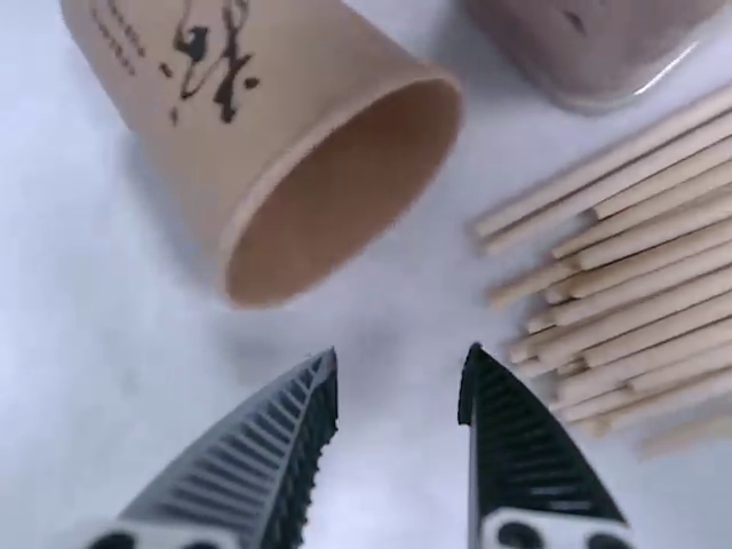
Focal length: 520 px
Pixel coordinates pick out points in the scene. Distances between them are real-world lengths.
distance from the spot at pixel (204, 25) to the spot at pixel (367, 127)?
0.060 meters

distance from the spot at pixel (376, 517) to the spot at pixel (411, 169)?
0.107 meters

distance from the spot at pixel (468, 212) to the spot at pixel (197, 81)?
0.088 meters

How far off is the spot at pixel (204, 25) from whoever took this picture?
0.101 meters, roughly.

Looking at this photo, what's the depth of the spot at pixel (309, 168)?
Roughly 0.161 meters.

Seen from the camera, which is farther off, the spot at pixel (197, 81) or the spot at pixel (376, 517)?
The more distant is the spot at pixel (376, 517).

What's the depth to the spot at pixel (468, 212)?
The camera is 0.158 meters from the spot at pixel (468, 212).

